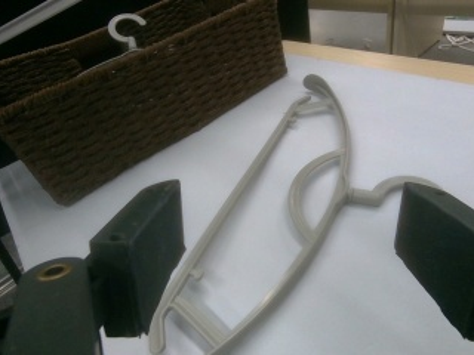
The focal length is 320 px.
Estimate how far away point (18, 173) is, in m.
0.45
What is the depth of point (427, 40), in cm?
181.6
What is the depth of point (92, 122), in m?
0.36
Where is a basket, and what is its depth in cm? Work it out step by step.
Location: (131, 95)
Endpoints: (5, 141), (280, 43)
Apparent span = sqrt((280 - 5)^2 + (141 - 43)^2) = 292 px
True span ≈ 36.7 cm
Depth = focal length * true span / apparent span = 320 * 36.7 / 292 = 40.2 cm
